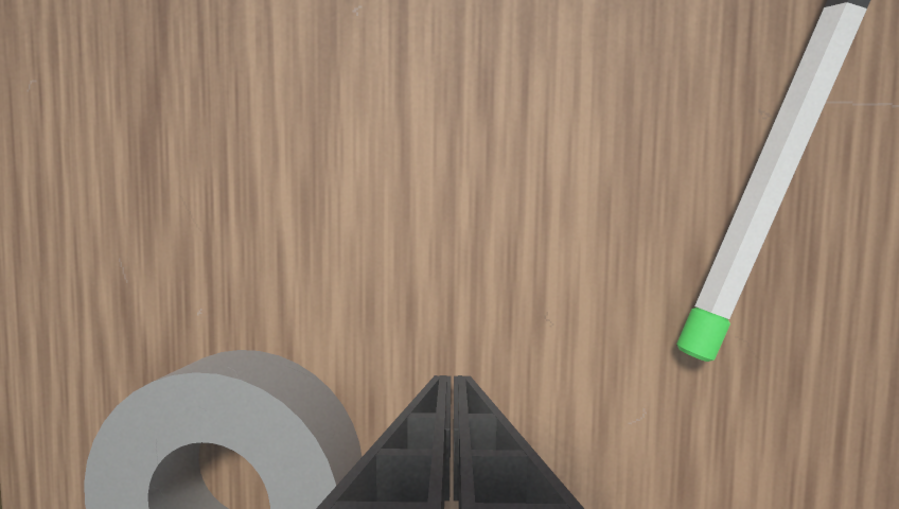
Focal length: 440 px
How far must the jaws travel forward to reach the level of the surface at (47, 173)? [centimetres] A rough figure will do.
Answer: 2
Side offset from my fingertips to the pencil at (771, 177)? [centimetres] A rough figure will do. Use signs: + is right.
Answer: 7
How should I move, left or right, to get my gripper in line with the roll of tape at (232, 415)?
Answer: left
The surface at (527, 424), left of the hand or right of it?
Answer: right
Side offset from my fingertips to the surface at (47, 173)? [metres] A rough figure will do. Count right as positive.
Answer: -0.12
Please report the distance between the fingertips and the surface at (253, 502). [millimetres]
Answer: 69
